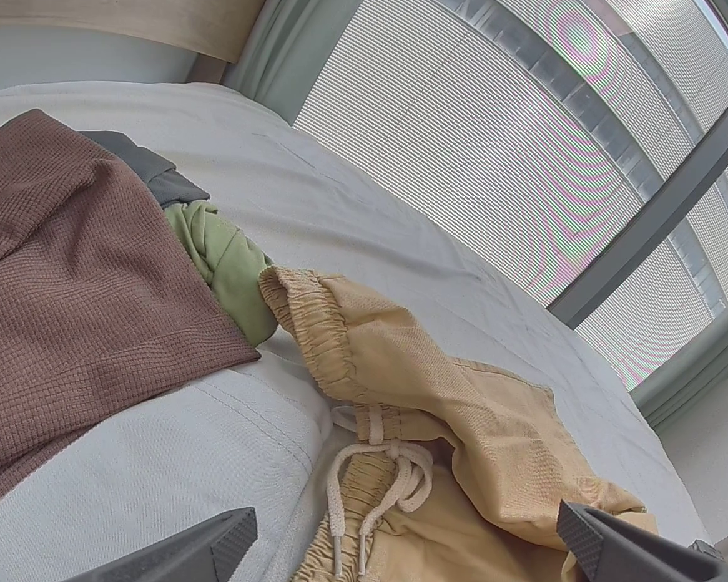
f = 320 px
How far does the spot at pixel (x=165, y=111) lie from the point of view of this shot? Around 49.3 centimeters
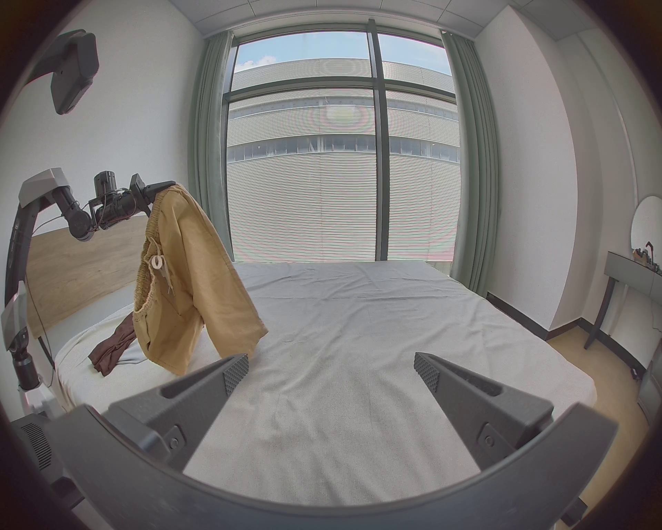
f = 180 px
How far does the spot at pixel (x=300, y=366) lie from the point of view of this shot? Around 43.7 centimeters
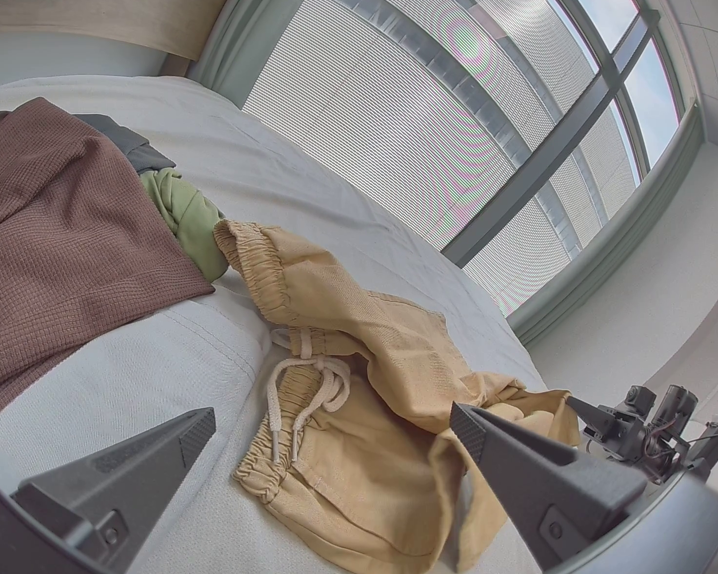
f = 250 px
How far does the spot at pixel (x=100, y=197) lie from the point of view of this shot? Around 11.4 centimeters
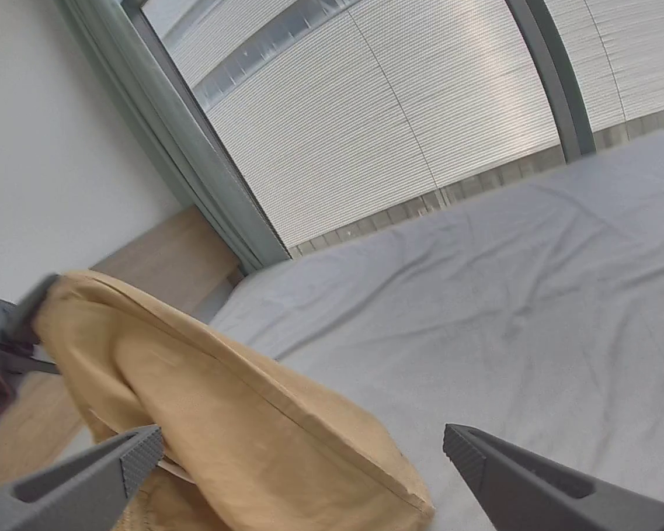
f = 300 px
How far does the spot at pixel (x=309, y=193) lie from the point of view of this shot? Around 139.3 centimeters
